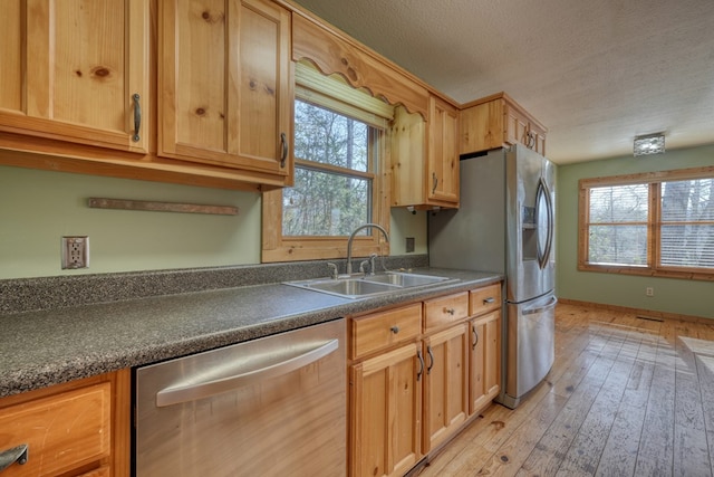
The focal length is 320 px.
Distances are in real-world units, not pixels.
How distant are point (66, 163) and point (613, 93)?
11.8 ft

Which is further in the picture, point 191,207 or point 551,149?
point 551,149

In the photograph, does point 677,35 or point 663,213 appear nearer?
point 677,35

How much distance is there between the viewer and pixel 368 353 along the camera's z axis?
1294 millimetres

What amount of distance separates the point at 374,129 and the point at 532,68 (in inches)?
46.9

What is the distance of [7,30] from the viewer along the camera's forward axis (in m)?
0.81

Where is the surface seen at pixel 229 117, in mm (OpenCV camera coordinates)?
(-480, -452, 1201)

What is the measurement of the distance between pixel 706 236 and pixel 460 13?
4748 mm

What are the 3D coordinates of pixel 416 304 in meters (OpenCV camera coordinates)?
(0.28, 0.31, 1.51)

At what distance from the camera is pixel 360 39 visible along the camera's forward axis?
1.97 m

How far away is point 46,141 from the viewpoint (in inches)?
34.6

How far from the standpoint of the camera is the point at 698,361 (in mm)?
2938

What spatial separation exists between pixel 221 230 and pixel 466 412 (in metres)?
1.70

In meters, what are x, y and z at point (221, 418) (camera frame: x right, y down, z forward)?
(-0.37, 0.49, 0.87)

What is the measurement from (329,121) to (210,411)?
1.78m

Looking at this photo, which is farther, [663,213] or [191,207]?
[663,213]

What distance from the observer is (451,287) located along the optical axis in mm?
1686

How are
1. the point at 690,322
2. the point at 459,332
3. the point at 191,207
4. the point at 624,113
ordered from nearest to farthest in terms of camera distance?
the point at 191,207 → the point at 459,332 → the point at 624,113 → the point at 690,322

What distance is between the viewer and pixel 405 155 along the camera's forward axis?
231 centimetres

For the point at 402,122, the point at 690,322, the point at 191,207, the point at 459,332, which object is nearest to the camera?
the point at 191,207

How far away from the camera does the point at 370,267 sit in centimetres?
219

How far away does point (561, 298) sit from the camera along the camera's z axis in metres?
5.30

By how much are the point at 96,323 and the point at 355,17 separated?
1.83 metres
